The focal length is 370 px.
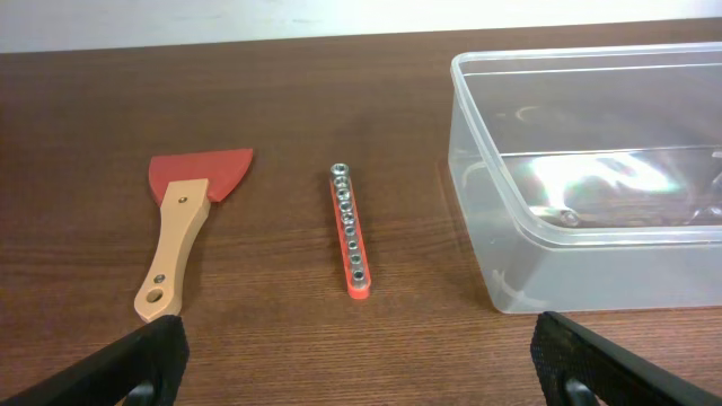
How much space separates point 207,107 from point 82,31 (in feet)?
0.972

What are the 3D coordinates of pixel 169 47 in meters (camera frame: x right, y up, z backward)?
(-0.291, 0.236, -0.547)

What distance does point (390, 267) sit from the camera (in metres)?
0.269

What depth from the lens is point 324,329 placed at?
0.236 m

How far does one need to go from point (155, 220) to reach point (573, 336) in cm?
31.6

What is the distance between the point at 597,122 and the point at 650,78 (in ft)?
0.163

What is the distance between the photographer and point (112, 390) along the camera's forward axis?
6.8 centimetres

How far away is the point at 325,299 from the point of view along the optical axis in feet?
0.827

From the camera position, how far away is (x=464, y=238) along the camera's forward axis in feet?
0.939

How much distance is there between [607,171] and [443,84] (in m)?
0.212

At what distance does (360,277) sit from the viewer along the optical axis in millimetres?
248

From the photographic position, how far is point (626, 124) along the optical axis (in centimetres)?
33.5

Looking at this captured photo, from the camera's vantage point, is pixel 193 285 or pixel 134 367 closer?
pixel 134 367

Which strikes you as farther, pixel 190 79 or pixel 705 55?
pixel 190 79

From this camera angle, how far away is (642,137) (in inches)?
13.53

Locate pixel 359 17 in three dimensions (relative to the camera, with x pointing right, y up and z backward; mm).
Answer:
(-5, 284, -553)

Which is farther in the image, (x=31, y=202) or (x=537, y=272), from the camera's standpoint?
(x=31, y=202)
